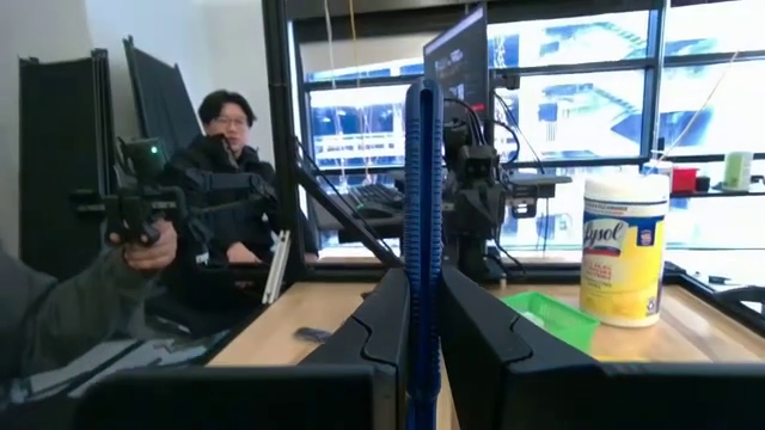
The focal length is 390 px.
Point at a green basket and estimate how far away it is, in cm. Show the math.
Position in the image: (571, 326)
Endpoints: (514, 295), (592, 337)
Span in pixels = √((592 - 514)² + (337 - 295)²) = 89 px
Real span ≈ 11.2 cm
Distance from the camera = focal length × real span / span in pixels = 390 × 11.2 / 89 = 49.1 cm
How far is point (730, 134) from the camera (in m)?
3.14
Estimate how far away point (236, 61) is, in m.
3.17
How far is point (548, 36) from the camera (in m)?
3.31
